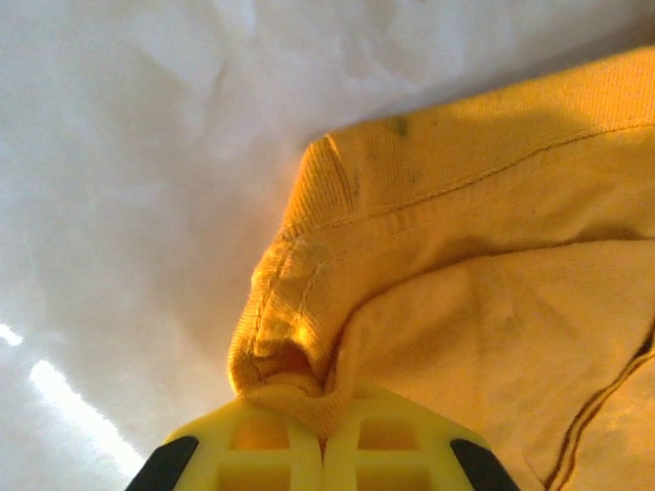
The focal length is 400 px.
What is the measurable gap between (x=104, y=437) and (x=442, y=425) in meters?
0.080

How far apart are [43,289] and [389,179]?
0.260 ft

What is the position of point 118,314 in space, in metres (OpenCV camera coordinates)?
(-0.045, 0.015, 0.089)

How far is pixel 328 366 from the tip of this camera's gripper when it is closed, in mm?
10

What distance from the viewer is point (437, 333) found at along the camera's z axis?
0.117 metres

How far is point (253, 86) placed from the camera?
83 millimetres

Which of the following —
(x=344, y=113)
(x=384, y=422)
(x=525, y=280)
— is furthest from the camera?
(x=525, y=280)

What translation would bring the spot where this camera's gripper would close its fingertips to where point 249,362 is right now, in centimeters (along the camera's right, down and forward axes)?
(-1.6, -1.0, -0.8)

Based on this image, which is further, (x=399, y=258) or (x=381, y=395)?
(x=399, y=258)

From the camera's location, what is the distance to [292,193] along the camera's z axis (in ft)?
0.303

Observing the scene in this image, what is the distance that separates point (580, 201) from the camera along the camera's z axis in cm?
12.1

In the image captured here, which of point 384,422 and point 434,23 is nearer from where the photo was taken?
point 384,422

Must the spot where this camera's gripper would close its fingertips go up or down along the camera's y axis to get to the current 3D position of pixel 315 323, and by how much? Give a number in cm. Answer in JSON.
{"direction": "up", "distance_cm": 1.8}

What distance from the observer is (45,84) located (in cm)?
7.1

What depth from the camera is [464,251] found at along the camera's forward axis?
0.115m

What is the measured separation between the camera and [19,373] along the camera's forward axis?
3.36 inches

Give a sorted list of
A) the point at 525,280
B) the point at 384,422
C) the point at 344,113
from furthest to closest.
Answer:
the point at 525,280 > the point at 344,113 > the point at 384,422

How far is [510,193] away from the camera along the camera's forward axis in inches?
4.38

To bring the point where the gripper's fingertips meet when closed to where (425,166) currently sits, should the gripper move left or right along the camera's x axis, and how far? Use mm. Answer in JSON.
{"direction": "right", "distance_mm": 25}

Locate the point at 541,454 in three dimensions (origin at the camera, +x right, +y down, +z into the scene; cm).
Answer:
(8.9, 8.3, 16.0)

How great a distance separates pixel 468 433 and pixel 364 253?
0.044m

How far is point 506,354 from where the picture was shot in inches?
5.12

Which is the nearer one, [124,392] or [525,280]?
[124,392]

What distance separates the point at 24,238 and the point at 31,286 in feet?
0.033

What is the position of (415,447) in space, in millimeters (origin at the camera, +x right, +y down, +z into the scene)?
(15, 33, 66)
